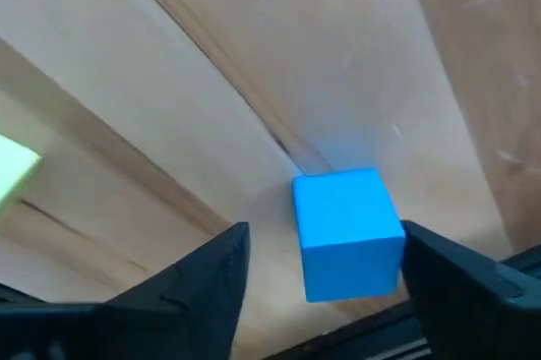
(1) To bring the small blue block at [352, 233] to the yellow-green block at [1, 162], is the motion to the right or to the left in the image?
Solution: left
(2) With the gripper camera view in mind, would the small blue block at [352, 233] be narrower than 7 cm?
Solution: yes
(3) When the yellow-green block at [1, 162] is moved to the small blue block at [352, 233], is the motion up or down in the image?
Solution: down
